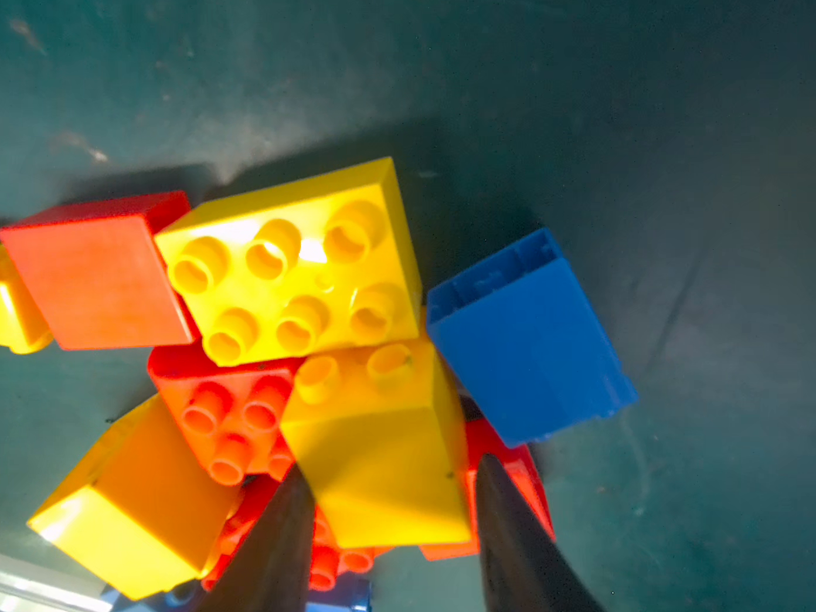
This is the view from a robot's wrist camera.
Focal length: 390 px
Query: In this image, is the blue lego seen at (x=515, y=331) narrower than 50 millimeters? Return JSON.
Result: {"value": true}
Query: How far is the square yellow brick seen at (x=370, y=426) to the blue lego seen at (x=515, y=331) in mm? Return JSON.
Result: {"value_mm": 34}
